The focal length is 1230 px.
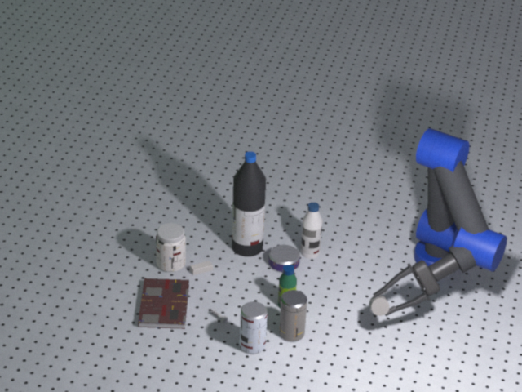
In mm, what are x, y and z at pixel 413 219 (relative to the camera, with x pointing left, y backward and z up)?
(-441, -3549, -67)

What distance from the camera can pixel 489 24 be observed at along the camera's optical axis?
4.52m

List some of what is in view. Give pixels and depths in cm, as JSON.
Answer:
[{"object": "can", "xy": [253, 327], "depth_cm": 302.1}, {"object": "bottle", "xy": [248, 208], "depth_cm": 328.7}]

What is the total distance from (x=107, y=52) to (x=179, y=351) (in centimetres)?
151.0

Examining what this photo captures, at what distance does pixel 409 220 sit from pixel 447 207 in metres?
0.33

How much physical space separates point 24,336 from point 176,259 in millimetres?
457

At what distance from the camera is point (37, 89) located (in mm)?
4048

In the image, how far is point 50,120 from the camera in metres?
3.90

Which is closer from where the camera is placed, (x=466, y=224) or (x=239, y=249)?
(x=466, y=224)

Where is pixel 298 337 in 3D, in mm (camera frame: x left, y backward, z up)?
(-96, -3113, -358)

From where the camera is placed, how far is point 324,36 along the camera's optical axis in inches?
173.24

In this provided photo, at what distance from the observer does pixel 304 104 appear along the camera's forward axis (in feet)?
13.21

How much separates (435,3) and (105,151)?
1540mm

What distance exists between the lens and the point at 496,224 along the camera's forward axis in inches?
139.49

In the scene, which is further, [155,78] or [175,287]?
[155,78]

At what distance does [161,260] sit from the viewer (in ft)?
10.83

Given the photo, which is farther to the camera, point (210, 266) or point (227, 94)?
point (227, 94)

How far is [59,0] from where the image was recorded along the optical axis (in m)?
4.55
